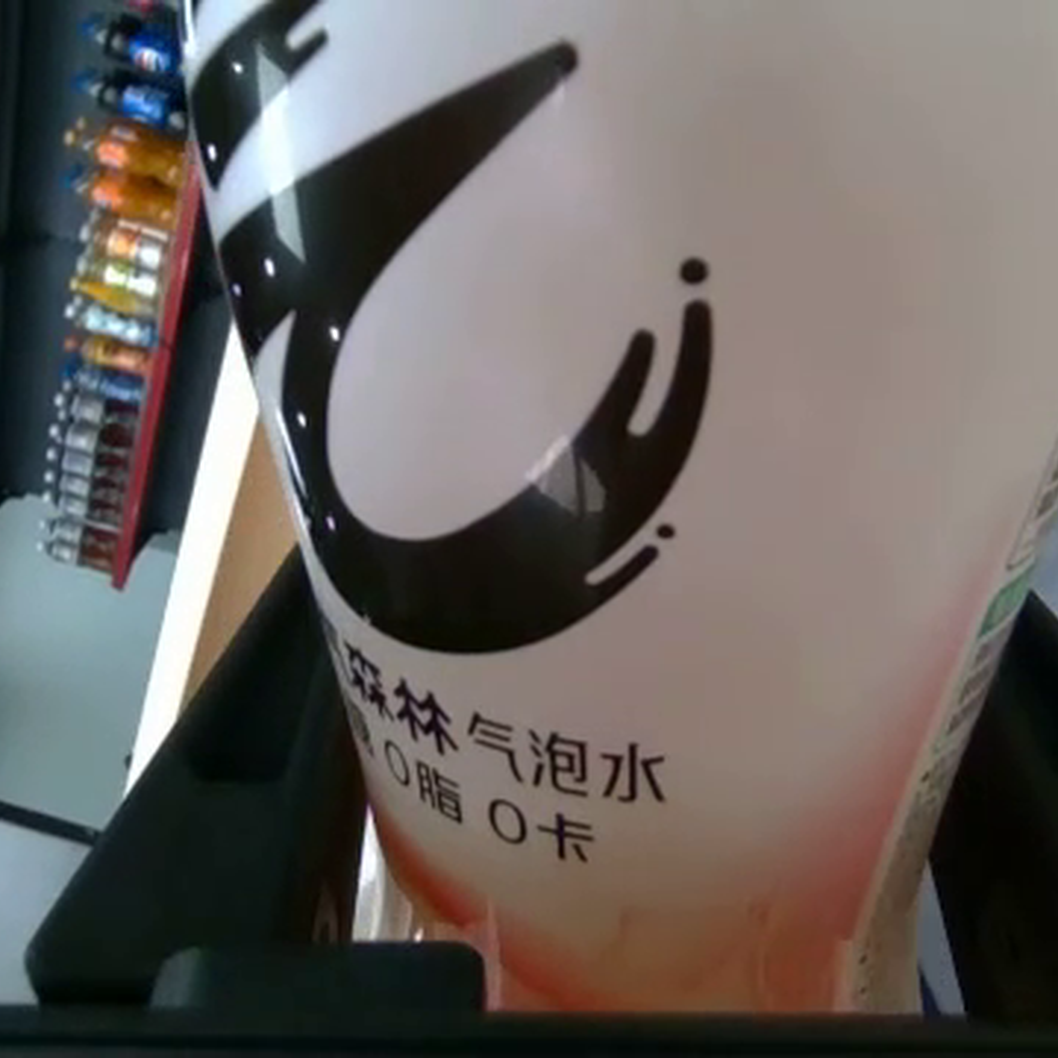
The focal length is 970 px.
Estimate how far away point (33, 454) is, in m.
2.323
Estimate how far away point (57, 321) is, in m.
2.123
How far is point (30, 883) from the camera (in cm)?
63.1
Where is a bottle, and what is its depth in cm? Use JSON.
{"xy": [116, 192], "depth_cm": 192.5}
